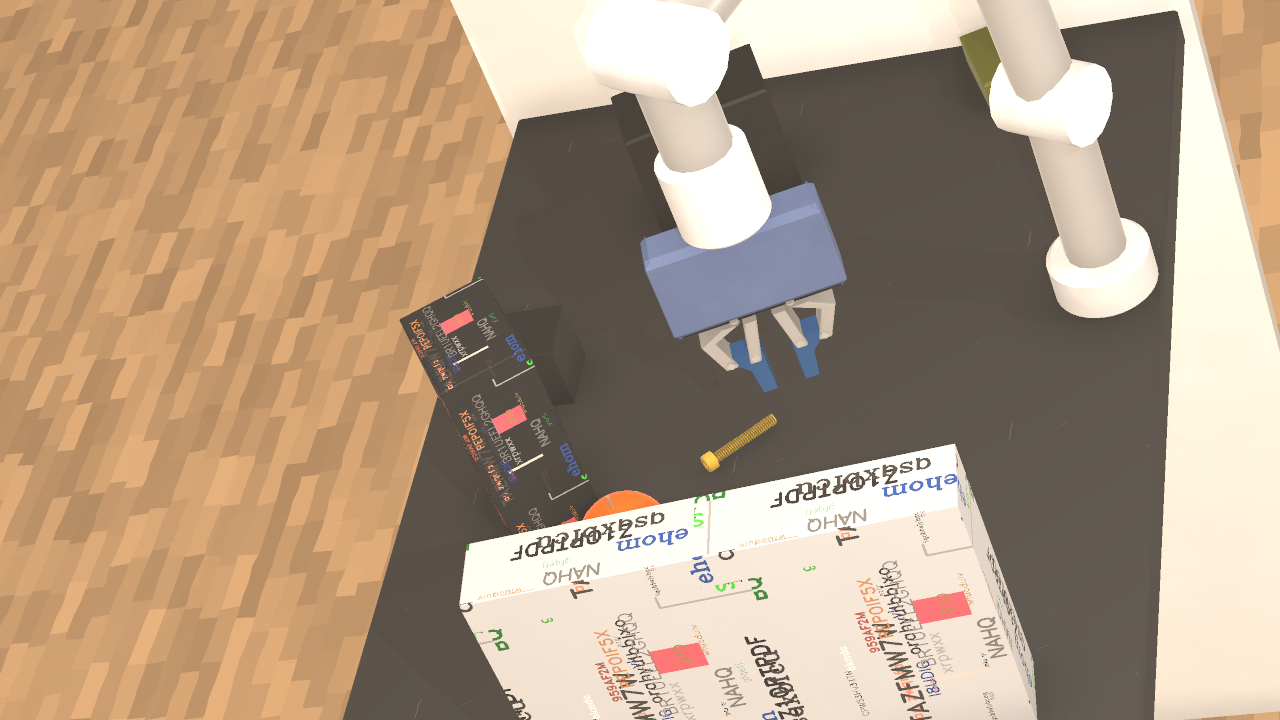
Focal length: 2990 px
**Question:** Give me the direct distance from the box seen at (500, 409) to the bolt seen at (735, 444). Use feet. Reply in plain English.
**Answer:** From the box seen at (500, 409) to the bolt seen at (735, 444) it is 0.6 ft.

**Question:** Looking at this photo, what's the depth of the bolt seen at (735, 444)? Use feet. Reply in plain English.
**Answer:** The z-distance from the camera to the bolt seen at (735, 444) is 6.5 ft.

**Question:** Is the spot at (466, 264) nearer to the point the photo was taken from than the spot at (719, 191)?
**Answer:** nope

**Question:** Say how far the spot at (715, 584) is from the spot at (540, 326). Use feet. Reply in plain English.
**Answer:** In the real scene, the spot at (715, 584) and the spot at (540, 326) are separated by 1.5 ft, point to point.

